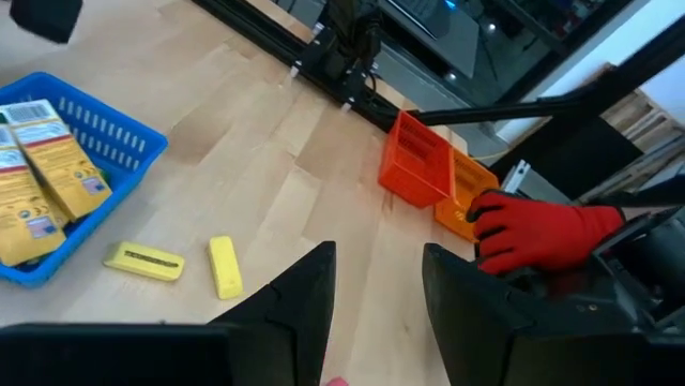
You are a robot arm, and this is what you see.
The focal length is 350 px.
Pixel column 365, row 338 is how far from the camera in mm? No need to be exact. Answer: 374
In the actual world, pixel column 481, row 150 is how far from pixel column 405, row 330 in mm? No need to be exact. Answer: 2672
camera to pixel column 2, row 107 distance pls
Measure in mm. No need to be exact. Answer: 253
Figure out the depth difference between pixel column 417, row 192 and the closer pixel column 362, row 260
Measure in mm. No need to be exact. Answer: 94
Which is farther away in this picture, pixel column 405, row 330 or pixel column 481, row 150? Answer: pixel column 481, row 150
